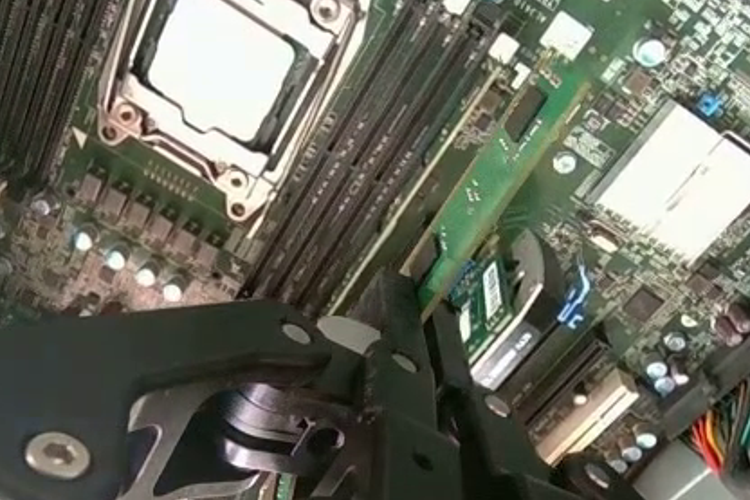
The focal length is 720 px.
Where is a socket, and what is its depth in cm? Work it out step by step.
Position in the image: (217, 64)
Opposite edges: (116, 33), (328, 104)
Size in pixels = √((328 - 116)² + (104 - 33)²) = 224 px
Actual size ≈ 7.8 cm
Depth = focal length · actual size / size in pixels = 720 · 7.8 / 224 = 25.1 cm
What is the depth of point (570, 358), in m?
0.292
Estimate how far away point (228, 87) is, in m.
0.250
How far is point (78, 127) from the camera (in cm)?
27.2
